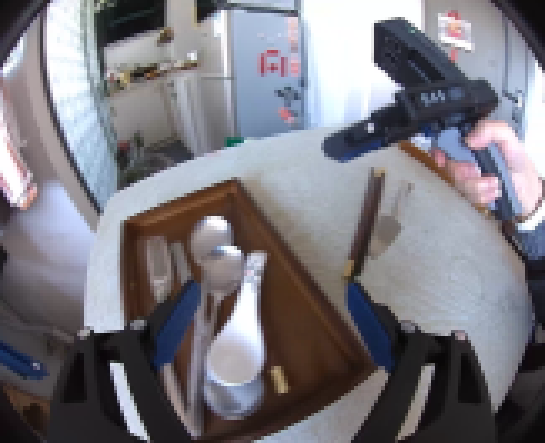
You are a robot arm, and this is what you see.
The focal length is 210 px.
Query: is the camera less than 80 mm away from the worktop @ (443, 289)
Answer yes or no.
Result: No.
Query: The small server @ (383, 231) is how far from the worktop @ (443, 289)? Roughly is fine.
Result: 111 mm.
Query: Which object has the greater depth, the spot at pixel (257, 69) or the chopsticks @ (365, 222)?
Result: The spot at pixel (257, 69).
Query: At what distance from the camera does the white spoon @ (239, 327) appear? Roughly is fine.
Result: 146 mm.
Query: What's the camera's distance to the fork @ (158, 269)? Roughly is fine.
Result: 193 mm.
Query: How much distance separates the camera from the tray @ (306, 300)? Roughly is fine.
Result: 175 mm.
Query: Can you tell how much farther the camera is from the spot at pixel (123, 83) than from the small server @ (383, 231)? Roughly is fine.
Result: 970 mm.
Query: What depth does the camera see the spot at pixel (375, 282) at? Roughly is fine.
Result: 196 mm.
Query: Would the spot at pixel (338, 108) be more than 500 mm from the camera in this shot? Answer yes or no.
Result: Yes.
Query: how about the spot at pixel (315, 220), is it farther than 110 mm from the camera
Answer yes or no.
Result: Yes.
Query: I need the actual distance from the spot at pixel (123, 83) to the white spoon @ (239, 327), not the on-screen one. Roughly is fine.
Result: 2183 mm.
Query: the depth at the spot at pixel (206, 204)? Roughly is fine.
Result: 271 mm.
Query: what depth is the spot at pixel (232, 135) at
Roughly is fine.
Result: 849 mm.
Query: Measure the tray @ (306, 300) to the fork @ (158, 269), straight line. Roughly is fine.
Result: 151 mm.
